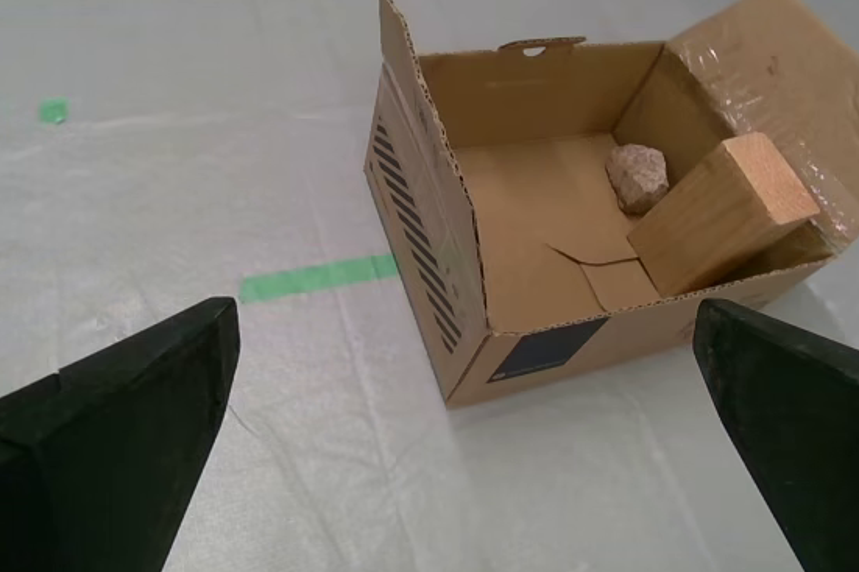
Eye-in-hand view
With the gripper camera view in mind, would the wooden block near (722, 214) be narrower than 8.6 cm? Answer yes or no. yes
what's the camera-frame offset from the wooden block near (722, 214) to the rock near (641, 175) (left/right, up/down, forward/back)? left 1.9 cm, up 2.9 cm, forward 7.8 cm
